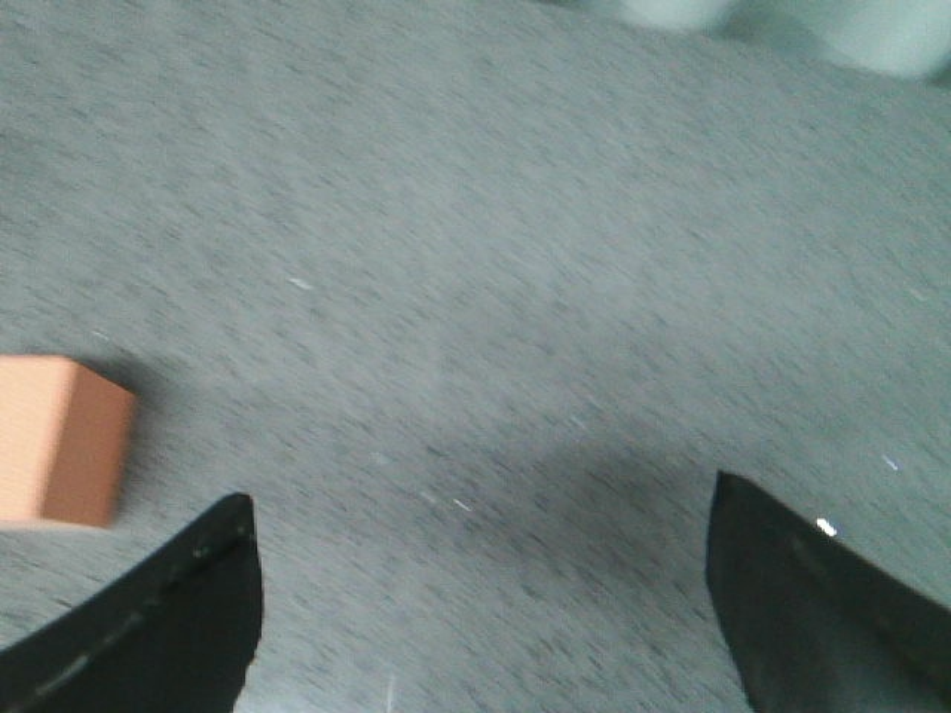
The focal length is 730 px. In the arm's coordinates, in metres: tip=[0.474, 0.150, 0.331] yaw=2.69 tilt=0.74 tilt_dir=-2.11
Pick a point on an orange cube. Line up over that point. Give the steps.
Orange cube: pixel (64, 416)
Going straight down, the gripper lands at: (450, 596)
Gap right in the picture ≈ -0.142 m
Gap up in the picture ≈ 0.061 m
Picture right, in the arm's axes = (cos(yaw), sin(yaw)) = (cos(2.69), sin(2.69)) = (-0.900, 0.436)
Picture up, in the arm's axes = (-sin(yaw), cos(yaw)) = (-0.436, -0.900)
Move = gap right × picture right + gap up × picture up = -0.142 × (-0.900, 0.436) + 0.061 × (-0.436, -0.900) = (0.101, -0.117) m
New position = tip + move = (0.474, 0.150) + (0.101, -0.117) = (0.575, 0.033) m
Distance to move = √(0.101² + (-0.117)²) = 0.155 m
Already lined up (within 0.02 m)? 0.155 ≥ 0.02, so no
